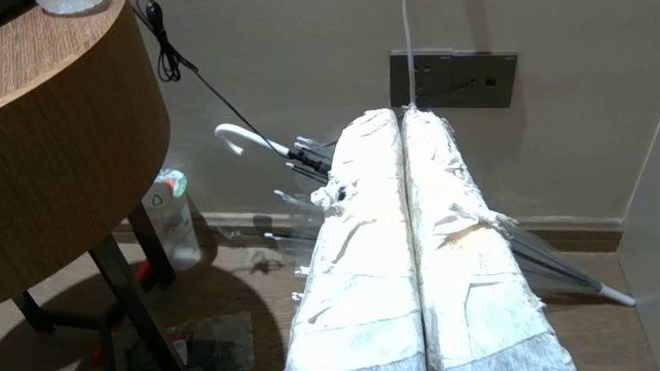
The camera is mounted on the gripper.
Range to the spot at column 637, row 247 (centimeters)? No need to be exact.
about 87 cm
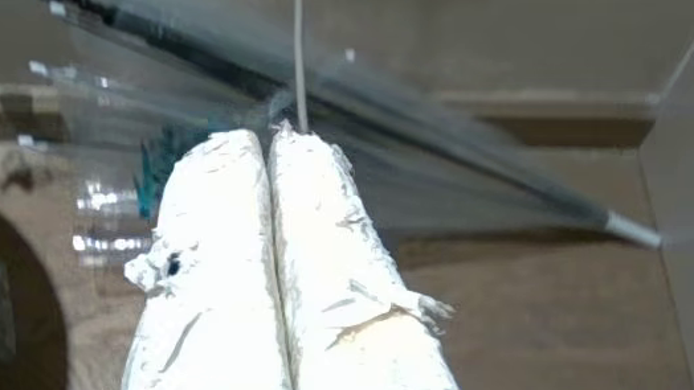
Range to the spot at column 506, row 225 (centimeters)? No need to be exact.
about 85 cm
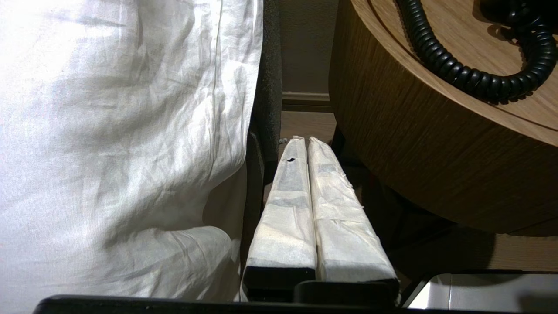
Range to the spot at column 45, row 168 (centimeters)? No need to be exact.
about 14 cm
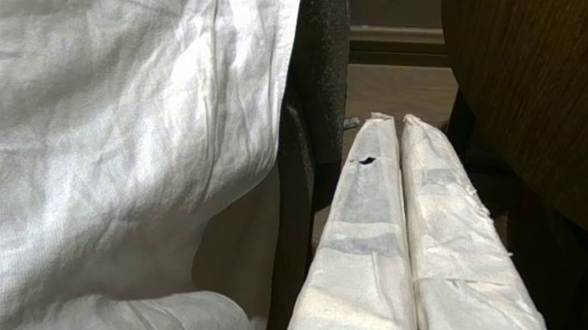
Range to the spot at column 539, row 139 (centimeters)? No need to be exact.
about 31 cm
